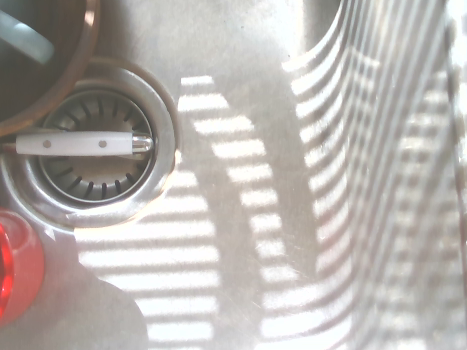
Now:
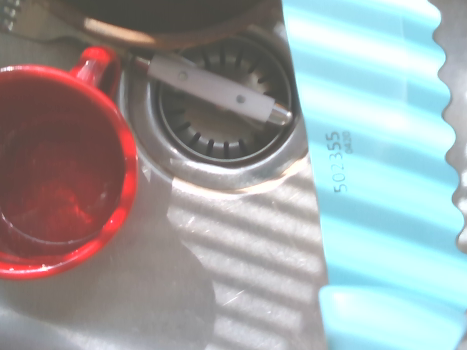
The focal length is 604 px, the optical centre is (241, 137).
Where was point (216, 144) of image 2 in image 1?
[109, 185]
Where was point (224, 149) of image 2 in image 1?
[116, 187]
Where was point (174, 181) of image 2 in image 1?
[75, 231]
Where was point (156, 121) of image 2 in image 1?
[44, 188]
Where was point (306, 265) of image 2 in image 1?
[205, 256]
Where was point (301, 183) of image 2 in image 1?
[178, 192]
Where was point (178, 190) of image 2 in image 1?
[81, 237]
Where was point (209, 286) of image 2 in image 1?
[133, 304]
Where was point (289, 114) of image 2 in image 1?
[149, 139]
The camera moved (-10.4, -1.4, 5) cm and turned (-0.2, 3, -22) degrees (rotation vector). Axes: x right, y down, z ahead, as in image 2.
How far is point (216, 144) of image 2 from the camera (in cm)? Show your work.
Same point in image 1: (109, 185)
Lens distortion: small
With the camera's turn undone = (109, 185) rotated by (0.2, -3, 22) degrees = (68, 124)
Shift in x = 68 − 216 = -148 px
Pixels from centre = 68 − 241 = -173 px
Depth = (focal length × move right − pixels from centre × move ahead) / shift = (604 × (-10.4) − (-173) × 5) / (-148) = (-6281.6 − (-865)) / (-148) = -5416.6 / (-148) = 36.6 cm
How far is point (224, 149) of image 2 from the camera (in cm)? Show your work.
Same point in image 1: (116, 187)
Lens distortion: small
With the camera's turn undone = (116, 187) rotated by (0.2, -3, 22) degrees = (74, 128)
Shift in x = 74 − 224 = -150 px
Pixels from centre = 74 − 241 = -167 px
Depth = (focal length × move right − pixels from centre × move ahead) / shift = (604 × (-10.4) − (-167) × 5) / (-150) = (-6281.6 − (-835)) / (-150) = -5446.6 / (-150) = 36.3 cm
